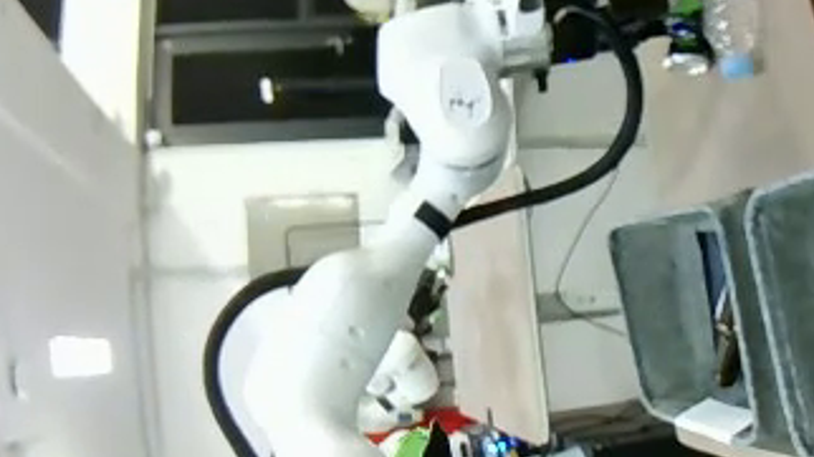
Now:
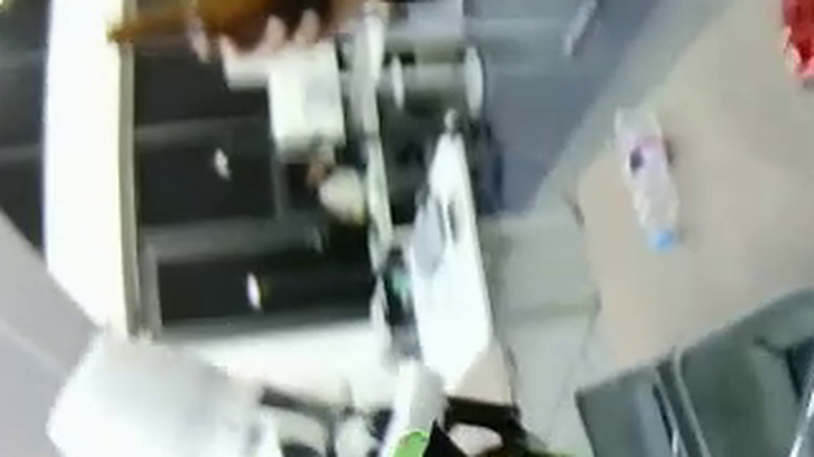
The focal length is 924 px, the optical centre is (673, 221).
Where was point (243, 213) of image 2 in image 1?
[265, 15]
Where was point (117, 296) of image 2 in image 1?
[129, 91]
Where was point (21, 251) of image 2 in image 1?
[34, 41]
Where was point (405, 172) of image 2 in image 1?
out of view
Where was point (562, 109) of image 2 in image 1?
out of view
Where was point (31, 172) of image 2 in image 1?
out of view
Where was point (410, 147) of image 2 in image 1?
out of view
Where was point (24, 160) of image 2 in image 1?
out of view
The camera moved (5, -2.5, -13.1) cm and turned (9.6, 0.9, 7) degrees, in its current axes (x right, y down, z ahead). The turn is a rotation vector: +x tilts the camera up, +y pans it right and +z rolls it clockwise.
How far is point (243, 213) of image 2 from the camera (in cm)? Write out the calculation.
Match in image 1: (265, 15)
Lens distortion: too large to triangulate
Estimated depth ~ 562.5 cm
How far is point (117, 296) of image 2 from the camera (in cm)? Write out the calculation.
Match in image 1: (129, 91)
Lens distortion: too large to triangulate
Estimated depth ~ 485.8 cm
